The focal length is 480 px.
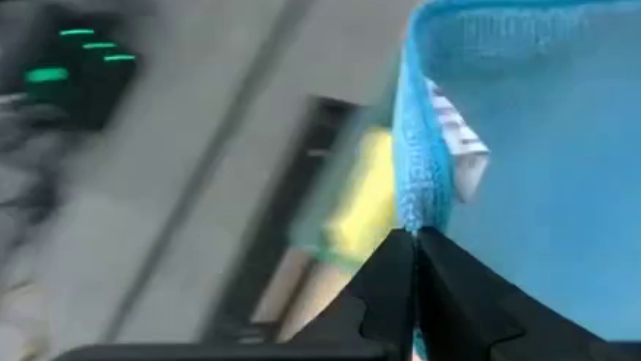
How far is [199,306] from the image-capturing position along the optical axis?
169.8 cm

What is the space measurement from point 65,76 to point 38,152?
478 mm

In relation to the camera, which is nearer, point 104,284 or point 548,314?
point 548,314

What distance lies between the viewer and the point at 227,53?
211.0cm

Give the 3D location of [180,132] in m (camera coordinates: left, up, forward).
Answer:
(0.592, 0.208, 2.091)

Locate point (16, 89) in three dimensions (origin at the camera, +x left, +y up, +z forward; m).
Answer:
(1.348, 0.407, 2.229)

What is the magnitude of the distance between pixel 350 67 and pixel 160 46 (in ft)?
3.952

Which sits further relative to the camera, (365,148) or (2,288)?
(2,288)

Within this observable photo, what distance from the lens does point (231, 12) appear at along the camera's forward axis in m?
2.200

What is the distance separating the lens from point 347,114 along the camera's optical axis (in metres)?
0.929

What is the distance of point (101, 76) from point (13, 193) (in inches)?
28.88

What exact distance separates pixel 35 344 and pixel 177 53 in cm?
140.1

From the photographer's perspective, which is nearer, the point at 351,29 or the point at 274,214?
the point at 274,214

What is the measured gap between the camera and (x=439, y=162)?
4.31 inches

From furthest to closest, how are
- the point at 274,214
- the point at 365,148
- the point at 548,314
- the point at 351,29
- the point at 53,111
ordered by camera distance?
the point at 53,111 → the point at 351,29 → the point at 274,214 → the point at 365,148 → the point at 548,314

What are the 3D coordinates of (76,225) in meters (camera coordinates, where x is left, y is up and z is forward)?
(1.093, -0.203, 2.253)

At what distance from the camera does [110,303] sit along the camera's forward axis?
1.946 m

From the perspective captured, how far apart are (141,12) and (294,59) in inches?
49.70

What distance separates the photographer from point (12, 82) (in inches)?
87.24

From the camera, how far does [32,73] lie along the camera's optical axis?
88.39 inches

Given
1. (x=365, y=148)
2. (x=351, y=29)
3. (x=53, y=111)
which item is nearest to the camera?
(x=365, y=148)

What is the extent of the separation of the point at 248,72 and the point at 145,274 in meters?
0.893

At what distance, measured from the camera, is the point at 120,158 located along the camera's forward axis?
2261 mm
